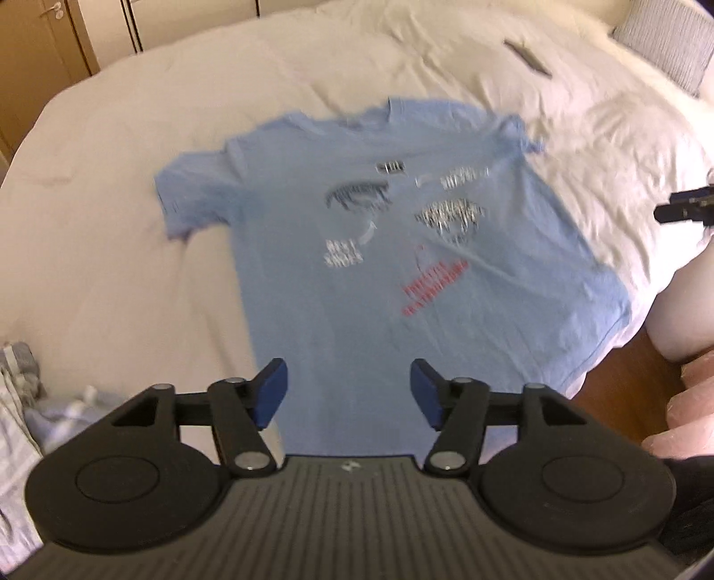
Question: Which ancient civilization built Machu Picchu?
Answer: The Inca

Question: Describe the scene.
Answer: A light blue T-shirt with printed graphics is spread out on a bed with pale bedding. Black gripper parts with blue tips are at the bottom, and other fabric lies at the lower left. Part of a wooden door is visible at the top left.

Question: Where along the depth axis is the white bed at (111, 200), counting from the camera? (Unit: mm) Roughly is fine. Just the number.
Answer: 446

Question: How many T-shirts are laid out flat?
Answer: There is one T-shirt laid out flat.

Question: From the camera, how far is the light blue T-shirt at (379, 249)? (Unit: mm) Roughly is fine. Just the number.
Answer: 365

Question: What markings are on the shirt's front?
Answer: It has a scattering of dark, white and red printed graphics and lettering.

